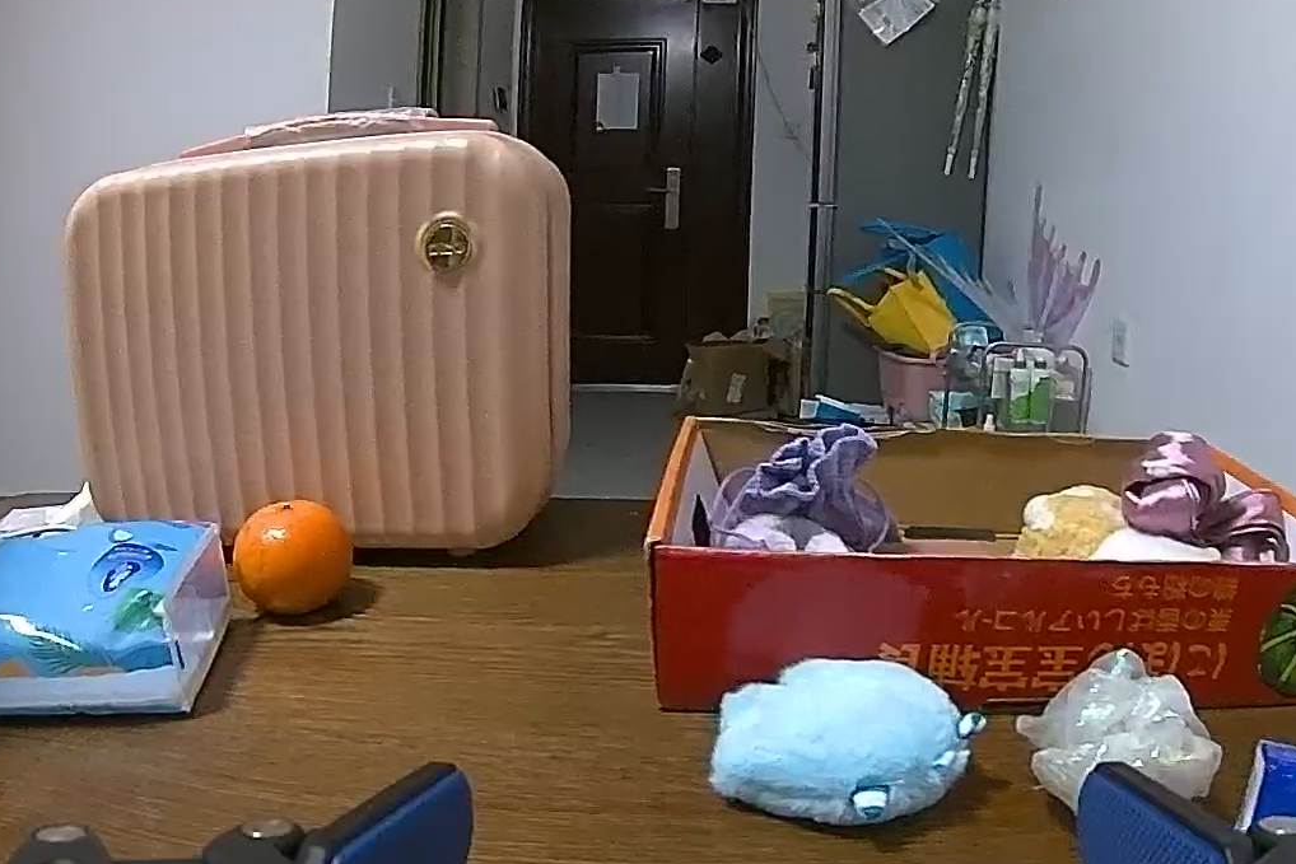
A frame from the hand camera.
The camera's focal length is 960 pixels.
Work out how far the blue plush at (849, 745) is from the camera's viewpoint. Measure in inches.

11.8

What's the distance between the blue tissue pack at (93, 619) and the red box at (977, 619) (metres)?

0.360

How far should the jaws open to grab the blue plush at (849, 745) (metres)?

0.085

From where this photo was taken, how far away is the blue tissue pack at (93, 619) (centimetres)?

31.5

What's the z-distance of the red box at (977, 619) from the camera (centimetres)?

36.4

